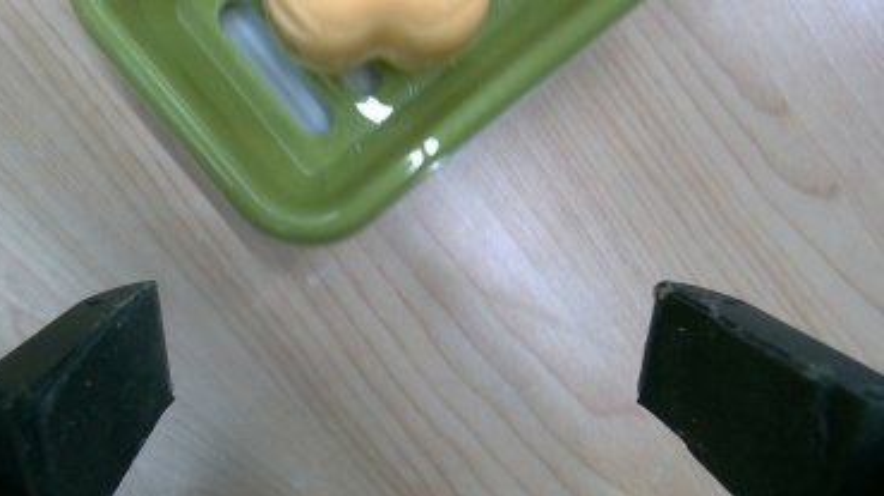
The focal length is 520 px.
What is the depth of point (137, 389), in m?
0.08
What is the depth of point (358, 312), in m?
0.16
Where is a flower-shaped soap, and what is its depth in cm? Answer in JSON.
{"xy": [338, 32], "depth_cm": 11.9}
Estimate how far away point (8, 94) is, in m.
0.14
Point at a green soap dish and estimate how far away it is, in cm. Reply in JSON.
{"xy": [310, 180], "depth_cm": 14.7}
